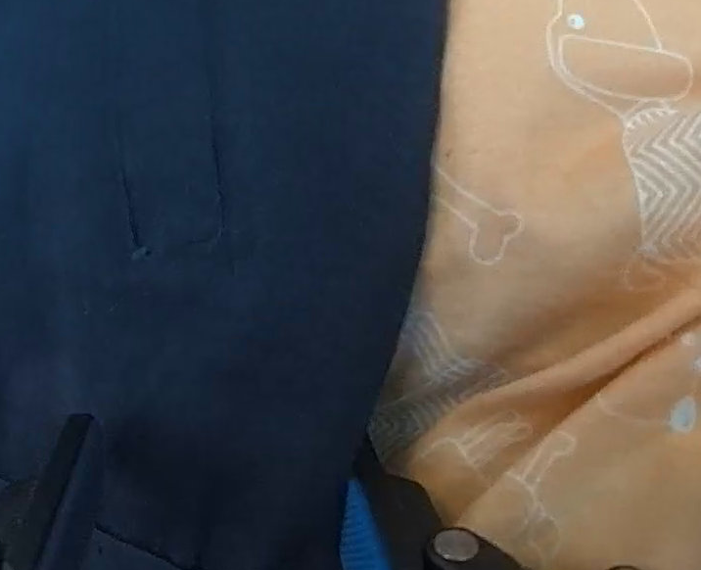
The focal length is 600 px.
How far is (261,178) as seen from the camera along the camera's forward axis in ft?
0.362

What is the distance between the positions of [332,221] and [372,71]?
0.095ft

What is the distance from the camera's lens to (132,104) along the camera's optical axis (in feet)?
0.394

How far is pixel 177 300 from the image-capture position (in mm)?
114

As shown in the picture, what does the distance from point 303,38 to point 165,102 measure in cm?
3.2

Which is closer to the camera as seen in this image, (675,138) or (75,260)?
(675,138)

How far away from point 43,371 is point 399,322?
0.082 meters

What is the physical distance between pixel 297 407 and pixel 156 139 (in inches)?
2.40

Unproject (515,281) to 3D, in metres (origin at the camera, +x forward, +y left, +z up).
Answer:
(0.097, -0.027, 0.001)

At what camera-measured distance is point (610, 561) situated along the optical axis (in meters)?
0.087

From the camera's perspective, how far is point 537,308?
0.097 meters

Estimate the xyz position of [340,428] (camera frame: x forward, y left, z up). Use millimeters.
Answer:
(105, 1, -25)

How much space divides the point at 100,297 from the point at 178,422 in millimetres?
32

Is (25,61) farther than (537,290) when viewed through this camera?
Yes

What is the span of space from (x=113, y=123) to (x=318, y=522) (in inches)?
3.66

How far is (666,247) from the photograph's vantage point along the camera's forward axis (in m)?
0.089

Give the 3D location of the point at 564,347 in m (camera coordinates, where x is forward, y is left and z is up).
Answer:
(0.099, -0.037, -0.010)

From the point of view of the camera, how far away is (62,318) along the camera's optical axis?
12.3 centimetres

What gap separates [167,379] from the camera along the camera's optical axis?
113 millimetres

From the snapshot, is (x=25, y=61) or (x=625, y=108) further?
(x=25, y=61)

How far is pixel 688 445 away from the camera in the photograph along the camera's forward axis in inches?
3.40
